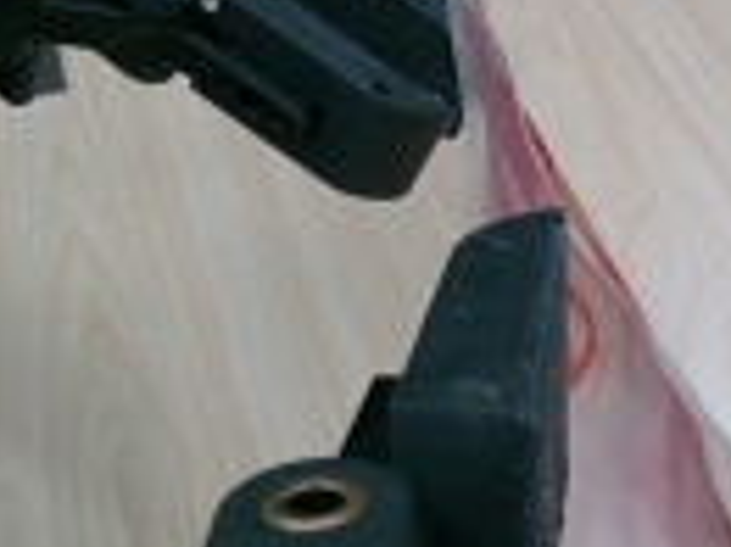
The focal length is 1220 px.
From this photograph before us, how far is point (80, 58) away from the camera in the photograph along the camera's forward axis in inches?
20.02

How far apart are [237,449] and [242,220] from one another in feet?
0.304

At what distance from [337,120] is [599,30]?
1.009 ft

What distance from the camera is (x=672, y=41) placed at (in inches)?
18.45

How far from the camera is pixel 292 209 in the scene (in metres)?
0.432

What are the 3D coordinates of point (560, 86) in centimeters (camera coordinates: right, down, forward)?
(7.5, -7.2, 46.0)

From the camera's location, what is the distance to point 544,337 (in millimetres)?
83

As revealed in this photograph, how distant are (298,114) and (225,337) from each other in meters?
0.210

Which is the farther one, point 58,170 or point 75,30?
point 58,170

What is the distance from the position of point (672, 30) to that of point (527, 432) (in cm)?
43.1

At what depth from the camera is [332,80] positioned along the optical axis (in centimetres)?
19.3

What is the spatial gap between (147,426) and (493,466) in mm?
317

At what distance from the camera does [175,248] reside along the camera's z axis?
1.402 feet

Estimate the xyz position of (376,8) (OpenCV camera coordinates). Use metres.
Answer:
(0.003, -0.049, 0.226)

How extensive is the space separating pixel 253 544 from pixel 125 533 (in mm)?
300

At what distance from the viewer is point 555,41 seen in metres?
0.477

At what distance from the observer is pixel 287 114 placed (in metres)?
0.197

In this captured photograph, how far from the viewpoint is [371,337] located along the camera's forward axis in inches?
15.38

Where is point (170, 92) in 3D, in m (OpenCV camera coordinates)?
(-0.070, -0.069, 0.482)
